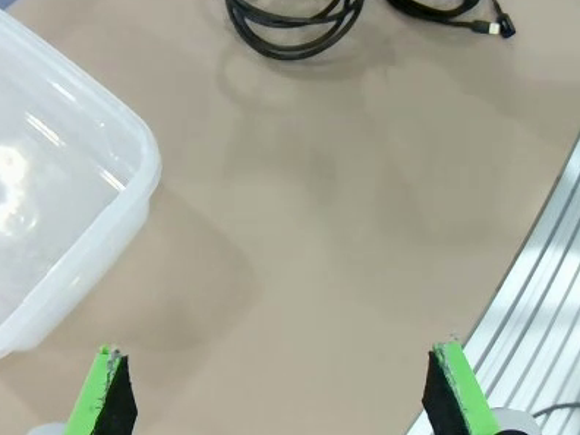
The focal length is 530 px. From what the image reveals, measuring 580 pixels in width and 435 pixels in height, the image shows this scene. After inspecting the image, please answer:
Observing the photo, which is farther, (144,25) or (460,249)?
(144,25)

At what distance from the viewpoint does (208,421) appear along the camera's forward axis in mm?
397

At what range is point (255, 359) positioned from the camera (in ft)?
1.378

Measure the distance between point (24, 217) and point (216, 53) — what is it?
0.250 metres

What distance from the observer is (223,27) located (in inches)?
21.16

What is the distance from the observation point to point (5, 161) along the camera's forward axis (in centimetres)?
44.7

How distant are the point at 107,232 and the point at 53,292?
0.052 metres

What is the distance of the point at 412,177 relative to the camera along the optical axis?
49.8 centimetres

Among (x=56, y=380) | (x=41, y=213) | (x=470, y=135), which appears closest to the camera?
(x=56, y=380)

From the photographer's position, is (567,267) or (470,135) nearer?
(470,135)

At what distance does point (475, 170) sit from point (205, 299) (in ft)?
0.956

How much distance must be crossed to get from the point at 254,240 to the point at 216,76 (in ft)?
0.573

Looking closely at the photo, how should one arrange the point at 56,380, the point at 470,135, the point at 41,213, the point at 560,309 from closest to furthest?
the point at 56,380 < the point at 41,213 < the point at 470,135 < the point at 560,309

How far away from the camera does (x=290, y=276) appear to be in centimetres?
44.9

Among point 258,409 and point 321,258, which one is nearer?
point 258,409

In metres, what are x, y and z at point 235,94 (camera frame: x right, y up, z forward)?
(-0.053, 0.120, 0.508)

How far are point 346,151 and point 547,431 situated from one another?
0.424 meters

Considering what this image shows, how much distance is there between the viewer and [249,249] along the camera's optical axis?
0.453 meters

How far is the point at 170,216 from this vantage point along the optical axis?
1.494ft

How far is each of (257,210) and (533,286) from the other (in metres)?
0.393

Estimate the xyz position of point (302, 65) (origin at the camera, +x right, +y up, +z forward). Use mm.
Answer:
(13, 156, 531)

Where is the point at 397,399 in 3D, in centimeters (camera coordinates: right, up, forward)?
(9.1, -15.2, 42.2)

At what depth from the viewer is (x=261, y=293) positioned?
1.445 feet
